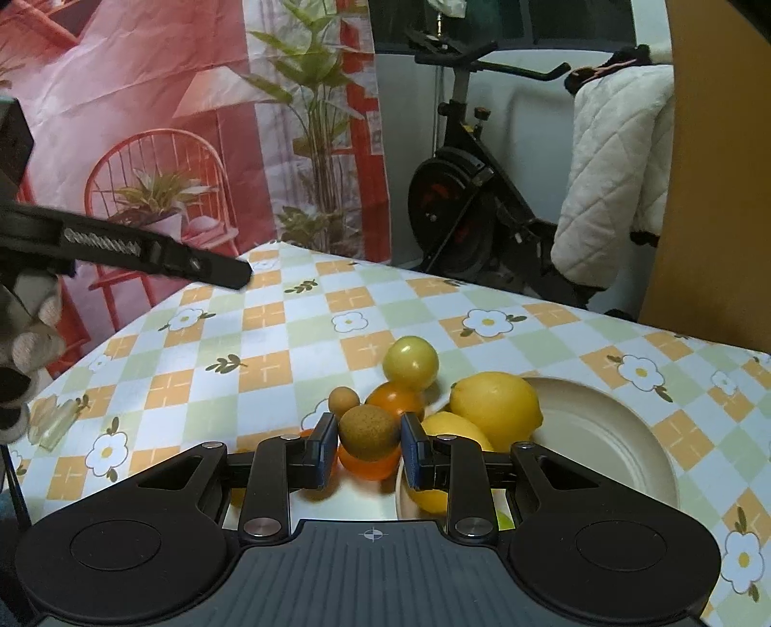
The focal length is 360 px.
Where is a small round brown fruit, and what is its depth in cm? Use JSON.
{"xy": [367, 429], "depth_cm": 13.7}
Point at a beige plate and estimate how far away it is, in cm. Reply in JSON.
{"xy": [587, 425], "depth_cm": 23.5}
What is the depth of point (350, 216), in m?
1.082
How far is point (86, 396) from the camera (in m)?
0.329
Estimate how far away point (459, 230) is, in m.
1.214
